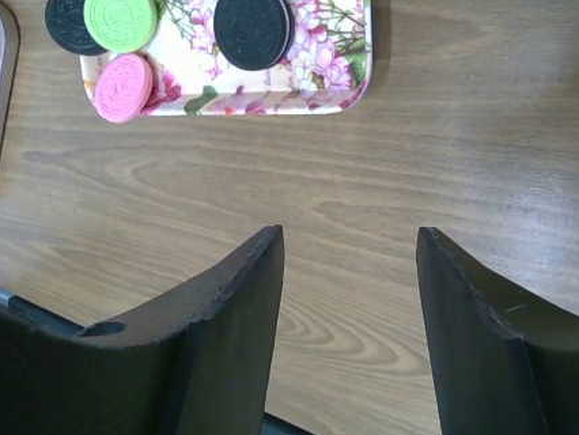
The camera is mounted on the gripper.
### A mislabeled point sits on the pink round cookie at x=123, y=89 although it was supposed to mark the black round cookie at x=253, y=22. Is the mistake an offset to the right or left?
left

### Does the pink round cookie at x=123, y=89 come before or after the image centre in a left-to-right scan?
before

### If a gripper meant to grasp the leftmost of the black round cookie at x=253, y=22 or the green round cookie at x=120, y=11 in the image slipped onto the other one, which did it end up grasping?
the black round cookie

